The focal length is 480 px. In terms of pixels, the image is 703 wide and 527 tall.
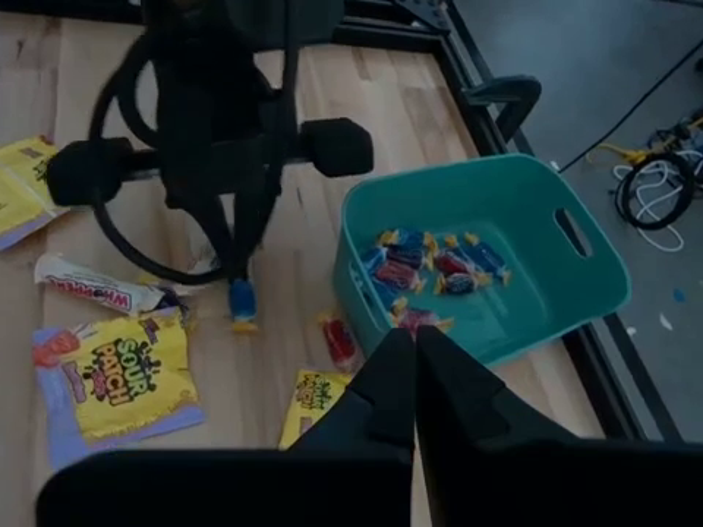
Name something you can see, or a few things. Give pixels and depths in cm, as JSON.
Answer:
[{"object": "white wrapped bar", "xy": [103, 281], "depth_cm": 30.3}, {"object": "large yellow packet", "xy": [114, 372], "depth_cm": 28.1}]

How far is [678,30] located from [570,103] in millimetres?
1468

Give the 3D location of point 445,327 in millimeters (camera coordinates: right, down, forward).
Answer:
(74, 50, 370)

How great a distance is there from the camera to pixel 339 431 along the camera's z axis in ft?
0.204

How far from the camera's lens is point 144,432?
11.02 inches

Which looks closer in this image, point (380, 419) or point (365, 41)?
point (380, 419)

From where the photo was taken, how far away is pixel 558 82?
2.223m

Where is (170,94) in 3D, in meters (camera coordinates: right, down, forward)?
(-0.089, -0.083, 0.235)

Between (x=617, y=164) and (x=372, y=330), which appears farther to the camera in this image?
(x=617, y=164)

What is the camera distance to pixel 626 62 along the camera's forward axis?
8.281 feet

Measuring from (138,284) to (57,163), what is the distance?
9.0cm

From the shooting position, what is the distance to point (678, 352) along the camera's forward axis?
1571mm

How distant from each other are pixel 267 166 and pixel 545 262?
0.880 feet

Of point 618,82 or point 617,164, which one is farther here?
point 618,82

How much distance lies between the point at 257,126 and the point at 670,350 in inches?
69.56

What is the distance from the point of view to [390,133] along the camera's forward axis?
1.554ft

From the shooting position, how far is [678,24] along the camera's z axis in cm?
297.4

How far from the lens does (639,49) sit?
8.691 ft
